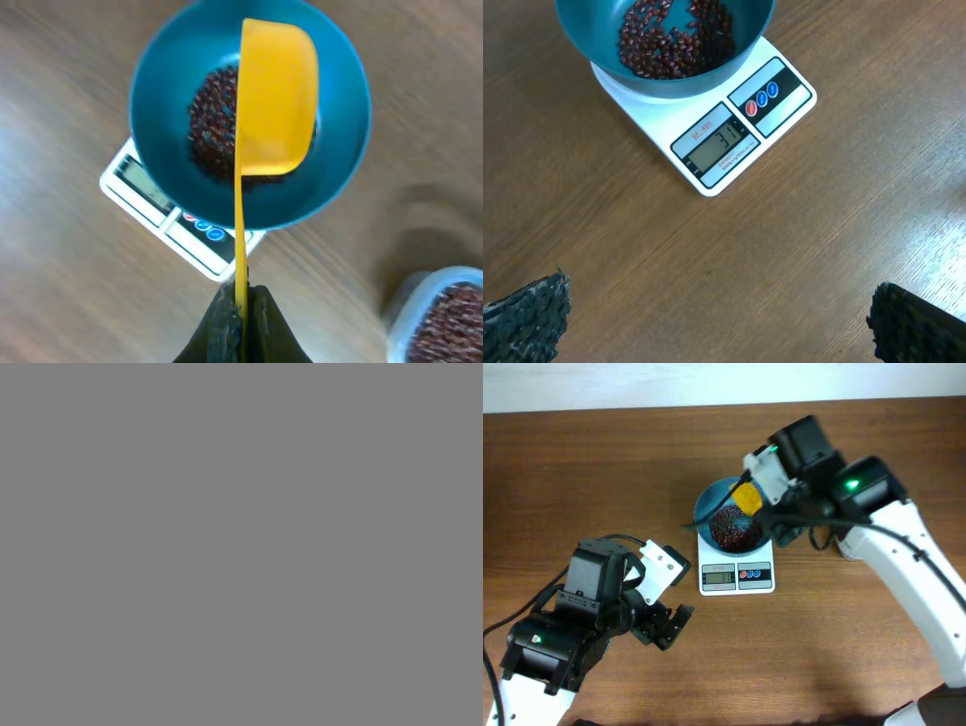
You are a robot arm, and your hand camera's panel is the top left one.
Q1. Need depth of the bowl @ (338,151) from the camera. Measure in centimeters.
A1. 25.0

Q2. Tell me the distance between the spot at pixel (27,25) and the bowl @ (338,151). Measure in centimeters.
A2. 33.0

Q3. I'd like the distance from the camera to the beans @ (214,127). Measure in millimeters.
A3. 288

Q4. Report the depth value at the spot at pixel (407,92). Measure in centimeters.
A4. 32.9

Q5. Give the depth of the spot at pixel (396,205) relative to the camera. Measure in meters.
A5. 0.328

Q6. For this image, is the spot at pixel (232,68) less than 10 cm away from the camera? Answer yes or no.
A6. No.

